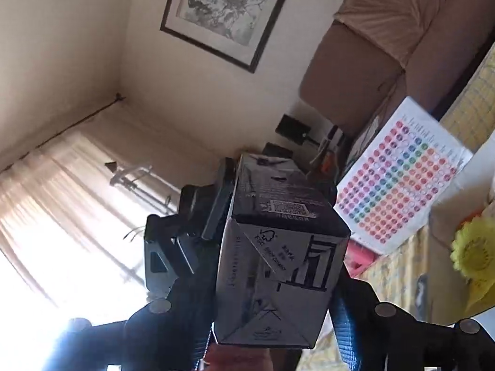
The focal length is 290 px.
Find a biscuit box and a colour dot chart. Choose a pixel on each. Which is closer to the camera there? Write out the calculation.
Biscuit box: pixel (284, 238), depth ≈ 8.4 cm
Colour dot chart: pixel (387, 195), depth ≈ 47.5 cm
Comparison: 8.4 < 47.5
Closer to the camera: biscuit box
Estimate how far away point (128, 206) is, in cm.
201.0
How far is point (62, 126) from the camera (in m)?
2.165
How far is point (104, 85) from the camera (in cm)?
246.1
